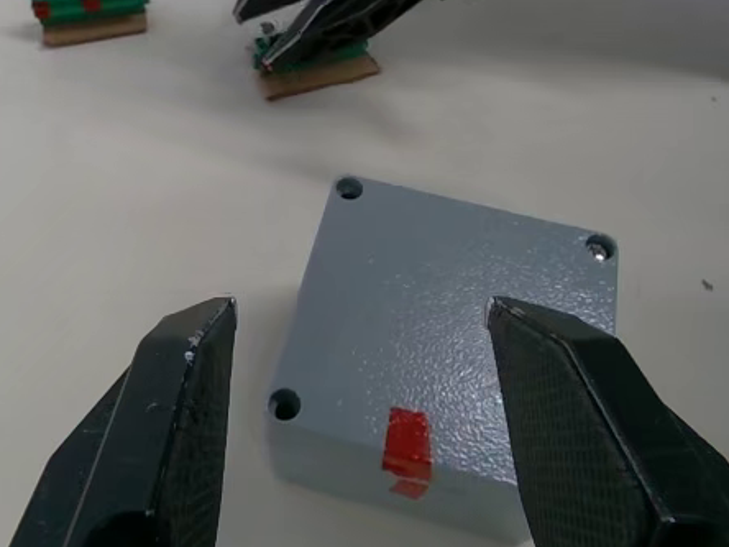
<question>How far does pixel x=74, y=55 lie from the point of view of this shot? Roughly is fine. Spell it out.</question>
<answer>twenty-six centimetres</answer>
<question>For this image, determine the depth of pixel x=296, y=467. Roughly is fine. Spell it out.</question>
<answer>seventeen centimetres</answer>
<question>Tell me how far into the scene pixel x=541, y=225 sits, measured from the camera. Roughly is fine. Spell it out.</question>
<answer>seventeen centimetres</answer>
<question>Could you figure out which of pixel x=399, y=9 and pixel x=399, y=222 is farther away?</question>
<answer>pixel x=399, y=9</answer>
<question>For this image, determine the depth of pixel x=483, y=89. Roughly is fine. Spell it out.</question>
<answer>twenty-seven centimetres</answer>
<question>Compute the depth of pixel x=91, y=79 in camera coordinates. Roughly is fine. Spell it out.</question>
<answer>twenty-six centimetres</answer>
